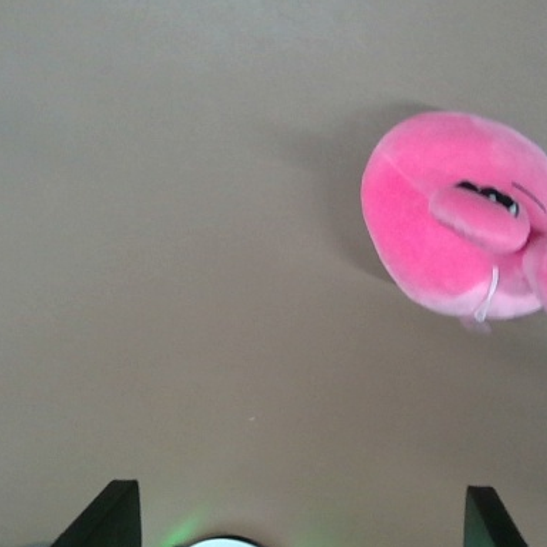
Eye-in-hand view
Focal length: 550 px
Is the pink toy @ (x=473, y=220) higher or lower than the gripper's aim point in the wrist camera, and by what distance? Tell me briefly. 101 millimeters up in the wrist view.
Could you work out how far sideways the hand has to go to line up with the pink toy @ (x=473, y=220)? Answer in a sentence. That's 89 millimeters to the right.
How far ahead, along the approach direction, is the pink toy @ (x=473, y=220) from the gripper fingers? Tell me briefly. Looks like 167 millimeters.
